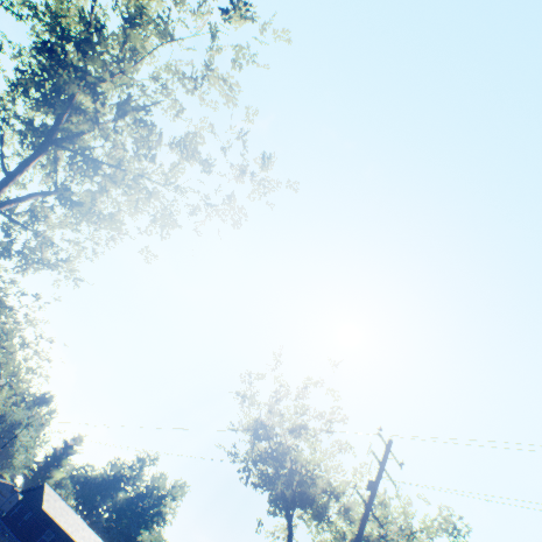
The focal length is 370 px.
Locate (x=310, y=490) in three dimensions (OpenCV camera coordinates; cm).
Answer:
(209, 1218, 2039)

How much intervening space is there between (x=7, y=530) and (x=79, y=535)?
8.27m

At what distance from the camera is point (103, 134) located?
1924 centimetres

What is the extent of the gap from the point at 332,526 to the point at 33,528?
116ft

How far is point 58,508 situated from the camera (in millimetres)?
42174

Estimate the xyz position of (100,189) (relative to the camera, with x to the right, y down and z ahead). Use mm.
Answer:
(-9441, -4455, 19965)

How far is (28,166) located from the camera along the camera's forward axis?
16695mm

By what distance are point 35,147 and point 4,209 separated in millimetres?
6305

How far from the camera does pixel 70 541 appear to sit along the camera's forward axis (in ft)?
133

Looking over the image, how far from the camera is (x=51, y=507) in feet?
134

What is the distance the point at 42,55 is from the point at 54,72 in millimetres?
1163

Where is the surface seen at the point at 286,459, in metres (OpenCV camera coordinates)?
(0.90, 12.98, 25.17)

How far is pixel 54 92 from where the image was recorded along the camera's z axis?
651 inches

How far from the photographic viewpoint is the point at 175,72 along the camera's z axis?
16917 millimetres

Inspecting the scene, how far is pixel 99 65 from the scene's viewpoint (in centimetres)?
1752

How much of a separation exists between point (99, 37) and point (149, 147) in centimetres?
510

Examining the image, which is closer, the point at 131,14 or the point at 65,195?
the point at 131,14

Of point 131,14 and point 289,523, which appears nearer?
point 131,14

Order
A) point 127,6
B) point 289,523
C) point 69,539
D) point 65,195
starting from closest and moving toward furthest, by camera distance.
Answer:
point 127,6
point 65,195
point 289,523
point 69,539

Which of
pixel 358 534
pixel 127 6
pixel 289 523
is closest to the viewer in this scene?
pixel 358 534

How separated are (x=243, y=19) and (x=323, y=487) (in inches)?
979

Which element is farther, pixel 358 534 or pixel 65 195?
pixel 65 195

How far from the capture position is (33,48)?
726 inches
